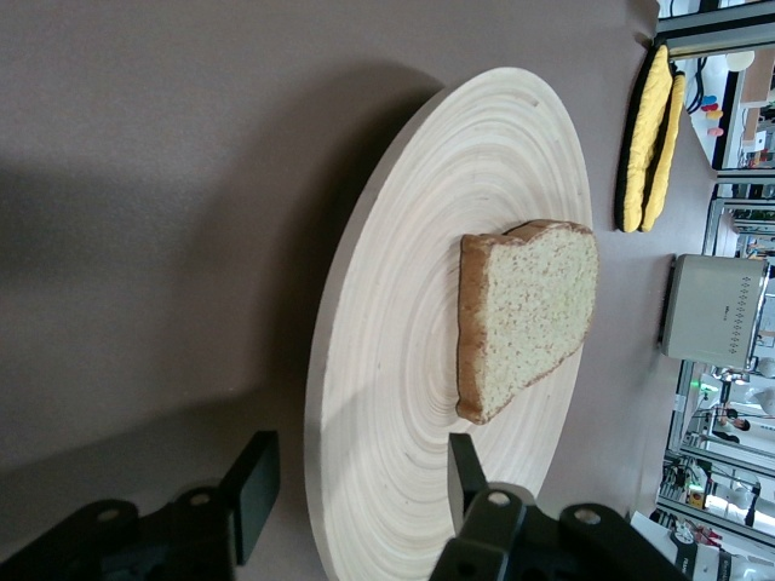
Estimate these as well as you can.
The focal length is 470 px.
**Question:** For the TCP to reach the bread seen at (528, 279), what translation is needed in the TCP frame?
(A) 10 centimetres to the right / 6 centimetres up / 14 centimetres forward
(B) 10 centimetres to the right / 6 centimetres down / 14 centimetres forward
(C) 10 centimetres to the left / 6 centimetres up / 14 centimetres forward
(D) 10 centimetres to the left / 6 centimetres down / 14 centimetres forward
**Answer:** (A) 10 centimetres to the right / 6 centimetres up / 14 centimetres forward

